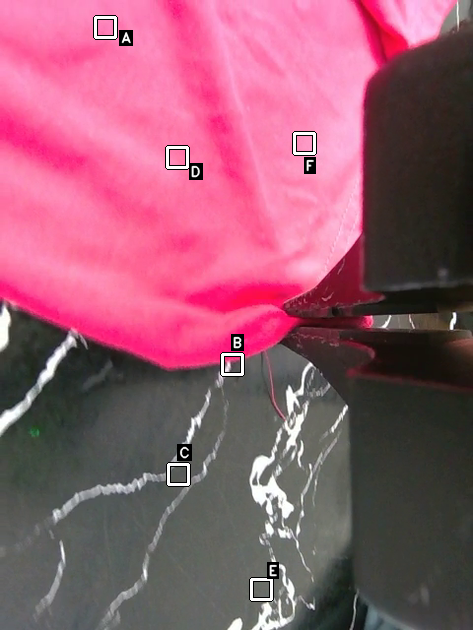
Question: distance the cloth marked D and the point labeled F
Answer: 61 mm

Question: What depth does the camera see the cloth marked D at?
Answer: 119 mm

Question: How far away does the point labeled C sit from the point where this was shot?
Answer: 121 mm

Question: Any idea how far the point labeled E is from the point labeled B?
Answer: 87 mm

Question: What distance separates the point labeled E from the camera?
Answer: 142 mm

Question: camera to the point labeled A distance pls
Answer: 105 mm

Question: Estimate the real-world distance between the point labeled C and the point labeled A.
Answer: 133 mm

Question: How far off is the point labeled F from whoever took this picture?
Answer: 155 mm

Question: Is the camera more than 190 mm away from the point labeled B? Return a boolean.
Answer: false

